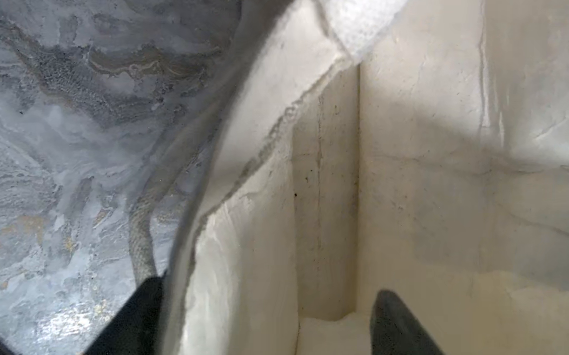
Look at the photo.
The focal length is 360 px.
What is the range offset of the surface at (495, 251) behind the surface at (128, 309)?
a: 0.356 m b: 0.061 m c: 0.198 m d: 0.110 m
c
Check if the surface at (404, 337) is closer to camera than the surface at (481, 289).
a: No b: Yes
b
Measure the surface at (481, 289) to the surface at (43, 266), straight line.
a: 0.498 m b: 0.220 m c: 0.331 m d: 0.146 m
c
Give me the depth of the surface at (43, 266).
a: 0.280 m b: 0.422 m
a
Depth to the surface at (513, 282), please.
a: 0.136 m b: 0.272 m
b
